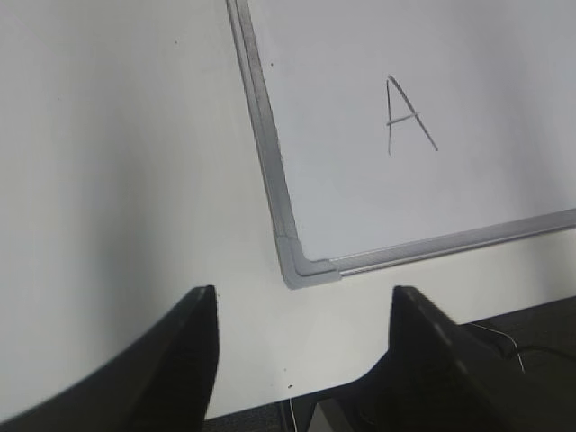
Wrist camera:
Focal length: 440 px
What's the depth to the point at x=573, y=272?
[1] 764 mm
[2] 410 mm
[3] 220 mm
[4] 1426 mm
[2]
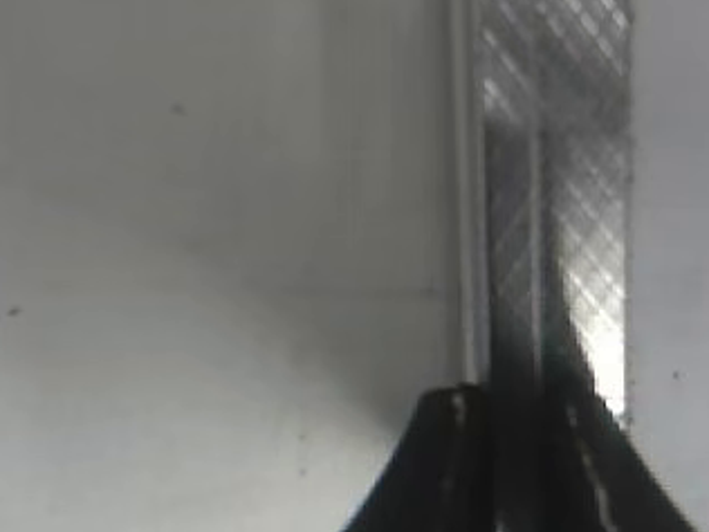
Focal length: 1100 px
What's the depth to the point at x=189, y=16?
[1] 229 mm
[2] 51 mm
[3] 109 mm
[3]
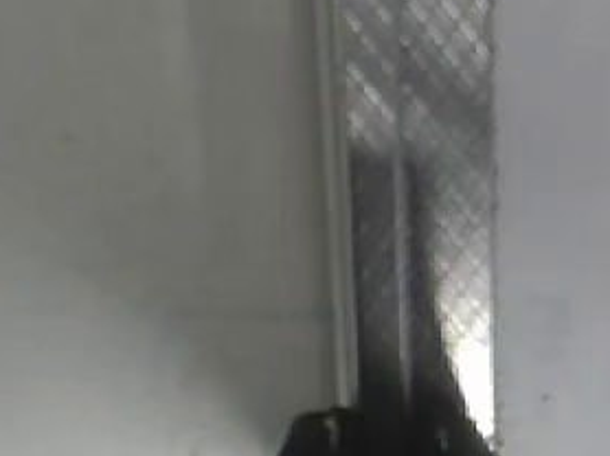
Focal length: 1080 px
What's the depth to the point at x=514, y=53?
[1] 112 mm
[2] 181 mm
[1]
